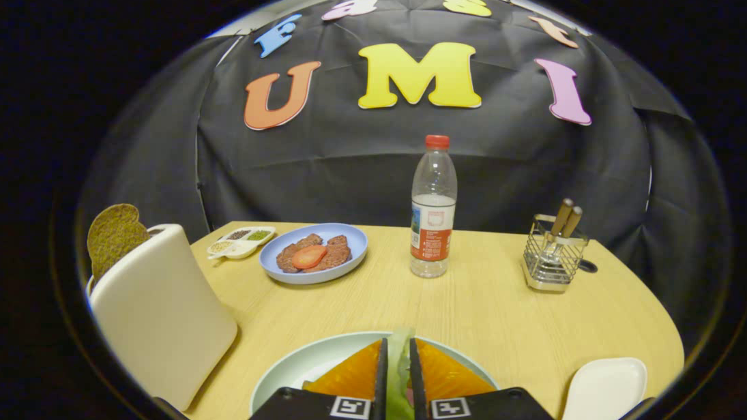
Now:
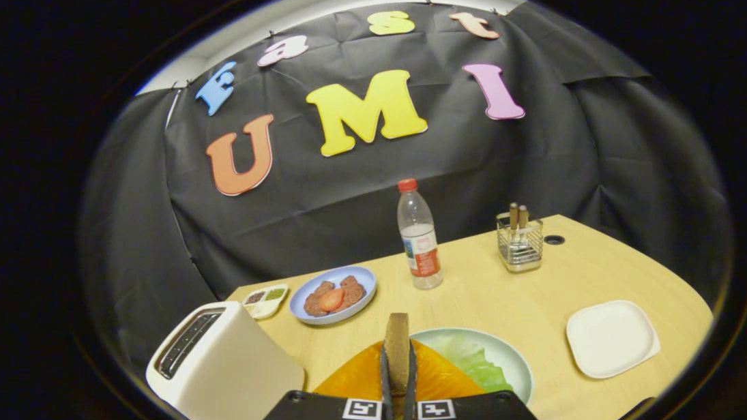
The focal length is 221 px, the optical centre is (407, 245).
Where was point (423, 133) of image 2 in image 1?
[474, 109]
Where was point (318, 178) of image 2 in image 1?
[347, 128]
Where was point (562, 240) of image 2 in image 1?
[594, 269]
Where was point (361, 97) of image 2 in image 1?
[417, 59]
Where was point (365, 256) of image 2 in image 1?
[370, 220]
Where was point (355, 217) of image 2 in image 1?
[374, 177]
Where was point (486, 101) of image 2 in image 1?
[553, 97]
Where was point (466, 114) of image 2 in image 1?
[527, 103]
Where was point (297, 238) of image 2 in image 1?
[305, 186]
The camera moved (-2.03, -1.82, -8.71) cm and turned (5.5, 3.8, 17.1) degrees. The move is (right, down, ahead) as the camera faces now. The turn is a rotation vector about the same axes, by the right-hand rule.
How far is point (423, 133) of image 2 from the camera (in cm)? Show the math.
Same point in image 1: (474, 109)
Lens distortion: too large to triangulate
Depth: about 62.8 cm
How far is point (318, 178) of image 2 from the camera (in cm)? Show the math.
Same point in image 1: (347, 128)
Lens distortion: too large to triangulate
Depth: about 64.7 cm
